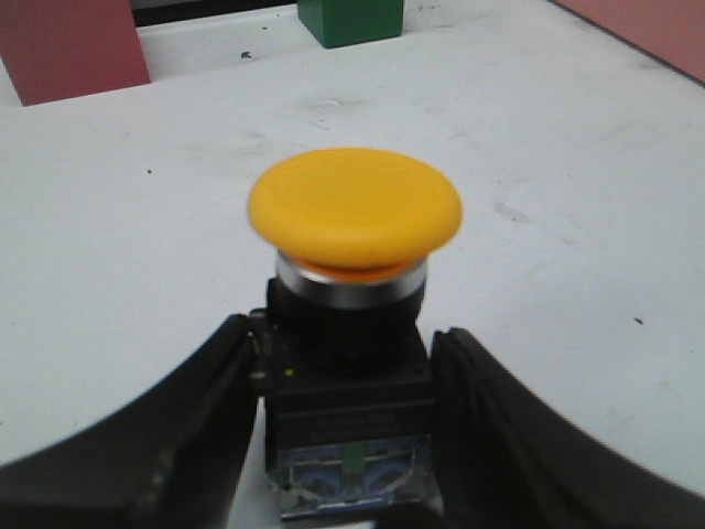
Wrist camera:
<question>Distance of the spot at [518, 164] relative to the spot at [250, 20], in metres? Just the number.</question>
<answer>0.196</answer>
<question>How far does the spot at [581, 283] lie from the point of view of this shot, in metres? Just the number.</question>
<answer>0.180</answer>
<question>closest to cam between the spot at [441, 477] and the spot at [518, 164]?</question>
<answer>spot at [441, 477]</answer>
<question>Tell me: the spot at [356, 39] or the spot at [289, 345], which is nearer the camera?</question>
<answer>spot at [289, 345]</answer>
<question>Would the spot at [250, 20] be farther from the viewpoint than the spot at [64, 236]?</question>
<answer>Yes</answer>
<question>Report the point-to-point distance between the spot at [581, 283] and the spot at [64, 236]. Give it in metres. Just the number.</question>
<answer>0.179</answer>
